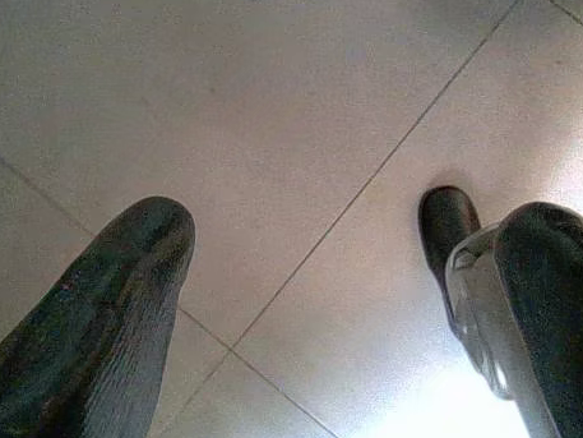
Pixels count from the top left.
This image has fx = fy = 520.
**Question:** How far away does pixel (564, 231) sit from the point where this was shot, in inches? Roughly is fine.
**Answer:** about 3 inches

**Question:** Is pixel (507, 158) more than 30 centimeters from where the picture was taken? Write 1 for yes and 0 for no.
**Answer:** 1

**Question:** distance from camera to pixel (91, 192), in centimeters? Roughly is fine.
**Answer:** about 68 centimeters

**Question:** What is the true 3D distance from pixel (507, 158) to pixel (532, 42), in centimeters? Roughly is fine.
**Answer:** about 13 centimeters

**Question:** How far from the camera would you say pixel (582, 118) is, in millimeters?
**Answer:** about 581 millimeters

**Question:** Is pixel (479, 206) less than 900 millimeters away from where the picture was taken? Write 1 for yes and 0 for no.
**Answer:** 1

